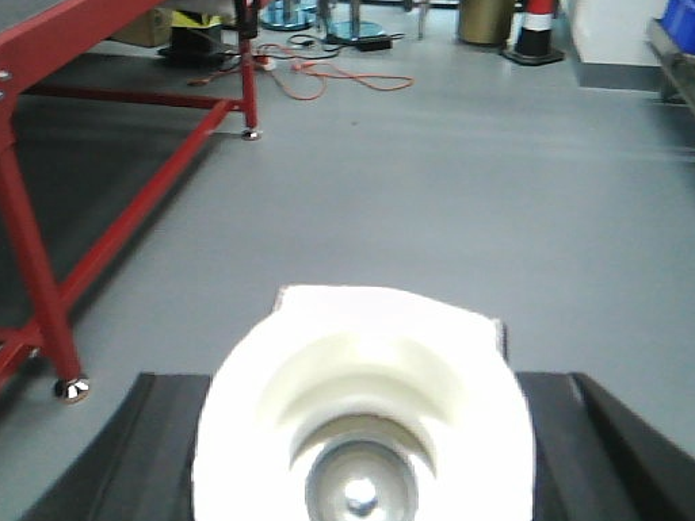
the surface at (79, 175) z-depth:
8 ft
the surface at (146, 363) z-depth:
5 ft
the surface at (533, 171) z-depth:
8 ft
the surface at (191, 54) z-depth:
11 ft
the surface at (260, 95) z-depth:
10 ft
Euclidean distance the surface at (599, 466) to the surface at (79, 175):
8 ft
